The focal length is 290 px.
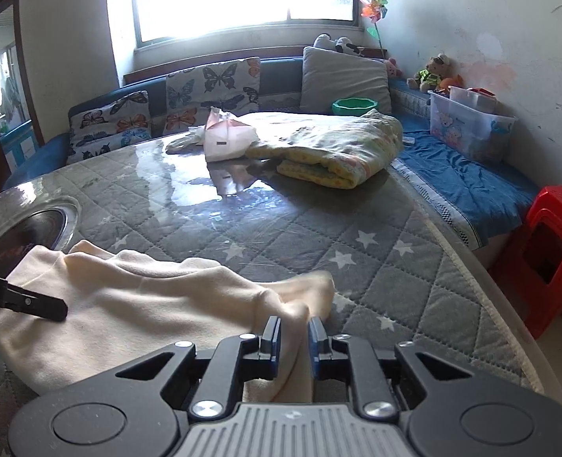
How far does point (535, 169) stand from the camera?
965mm

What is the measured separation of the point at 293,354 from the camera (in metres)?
0.142

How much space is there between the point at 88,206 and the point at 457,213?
0.970 metres

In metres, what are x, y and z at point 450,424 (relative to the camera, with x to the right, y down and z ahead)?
(0.034, 0.039, 0.042)

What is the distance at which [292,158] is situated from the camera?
0.382 m

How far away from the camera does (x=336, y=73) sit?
1.701m

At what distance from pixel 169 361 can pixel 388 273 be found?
0.693 feet

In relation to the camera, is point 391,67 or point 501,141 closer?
point 501,141

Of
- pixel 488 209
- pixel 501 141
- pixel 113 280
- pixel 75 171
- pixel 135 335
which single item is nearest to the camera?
pixel 135 335

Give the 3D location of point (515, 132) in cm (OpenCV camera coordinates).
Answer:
(114.8, -51.3, 104.8)

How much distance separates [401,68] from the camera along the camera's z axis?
1896 millimetres

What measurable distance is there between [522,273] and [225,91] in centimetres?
184.4

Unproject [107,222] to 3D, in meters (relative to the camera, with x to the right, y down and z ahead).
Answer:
(-0.234, -0.012, 0.345)

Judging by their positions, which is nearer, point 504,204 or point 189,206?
point 189,206

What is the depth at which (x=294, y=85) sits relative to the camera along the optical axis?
5.969 feet

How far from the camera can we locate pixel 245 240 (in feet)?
0.955

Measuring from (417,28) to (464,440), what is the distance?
2.298 m

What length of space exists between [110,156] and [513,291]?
1.421m

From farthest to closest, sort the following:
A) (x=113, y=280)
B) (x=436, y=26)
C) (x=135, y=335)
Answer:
(x=436, y=26) > (x=113, y=280) > (x=135, y=335)

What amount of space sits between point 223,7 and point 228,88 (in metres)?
1.256

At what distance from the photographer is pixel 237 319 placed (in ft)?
0.559

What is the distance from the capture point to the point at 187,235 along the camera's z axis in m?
0.306

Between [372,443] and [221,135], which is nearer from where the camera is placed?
[372,443]
